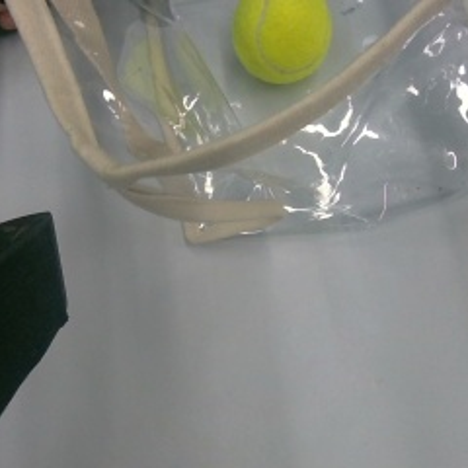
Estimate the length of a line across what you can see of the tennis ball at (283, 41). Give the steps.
Physical span ≈ 6.3 cm
Endpoints: (233, 41), (328, 41)
Span in pixels = 328 - 233 = 95 px
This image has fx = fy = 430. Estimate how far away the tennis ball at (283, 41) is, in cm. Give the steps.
Depth = focal length * physical span / span in pixels = 430 * 6.3 / 95 = 28.5 cm
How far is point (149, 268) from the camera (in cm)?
27.8
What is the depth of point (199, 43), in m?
0.33
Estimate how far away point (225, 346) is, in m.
0.26
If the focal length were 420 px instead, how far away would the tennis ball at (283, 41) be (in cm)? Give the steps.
Depth = focal length * physical span / span in pixels = 420 * 6.3 / 95 = 27.9 cm
